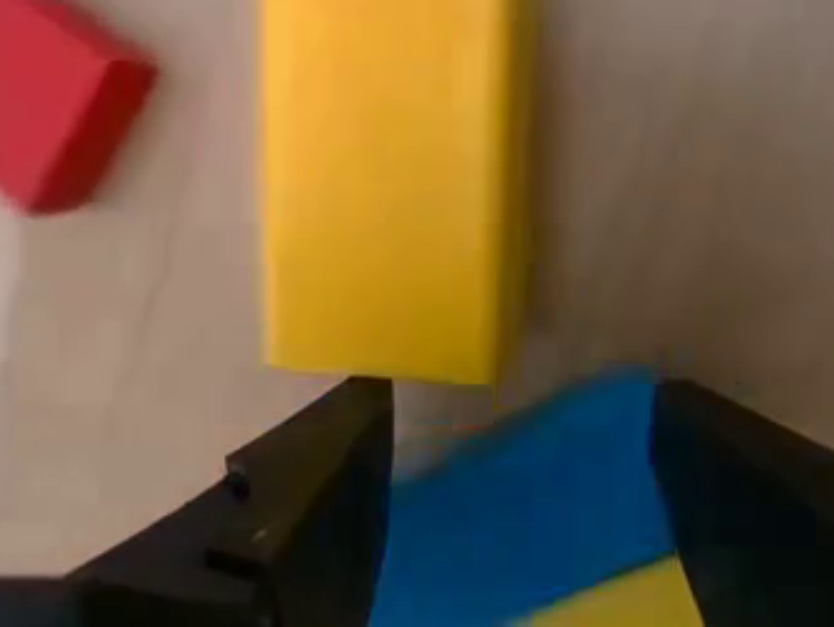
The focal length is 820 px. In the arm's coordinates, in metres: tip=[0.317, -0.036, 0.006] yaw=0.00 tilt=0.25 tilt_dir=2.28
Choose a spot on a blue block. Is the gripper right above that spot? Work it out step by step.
Blue block: at (514, 514)
Going straight down, the gripper lands at: (541, 398)
Offset right in the picture ~ -0.003 m
Offset up in the picture ~ -0.016 m
Picture right, in the arm's axes = (cos(yaw), sin(yaw)) = (cos(0.00), sin(0.00)) = (1.000, 0.000)
Picture up, in the arm's axes = (-sin(yaw), cos(yaw)) = (0.000, 1.000)
Move = offset right * picture right + offset up * picture up = -0.003 * (1.000, 0.000) + (-0.016) * (0.000, 1.000) = (-0.003, -0.016) m
New position = tip + move = (0.317, -0.036) + (-0.003, -0.016) = (0.314, -0.052) m
Distance to move = sqrt((-0.003)**2 + (-0.016)**2) = 0.016 m
Lined up (within 0.02 m)? 0.016 < 0.02, so yes
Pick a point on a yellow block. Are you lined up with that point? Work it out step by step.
Yellow block: at (392, 117)
Going straight down, the gripper lands at: (541, 398)
Offset right in the picture ~ -0.015 m
Offset up in the picture ~ 0.039 m
Picture right, in the arm's axes = (cos(yaw), sin(yaw)) = (cos(0.00), sin(0.00)) = (1.000, 0.000)
Picture up, in the arm's axes = (-sin(yaw), cos(yaw)) = (0.000, 1.000)
Move = offset right * picture right + offset up * picture up = -0.015 * (1.000, 0.000) + 0.039 * (0.000, 1.000) = (-0.015, 0.039) m
New position = tip + move = (0.317, -0.036) + (-0.015, 0.039) = (0.302, 0.003) m
Distance to move = sqrt((-0.015)**2 + 0.039**2) = 0.042 m
Lined up (within 0.02 m)? 0.042 >= 0.02, so no
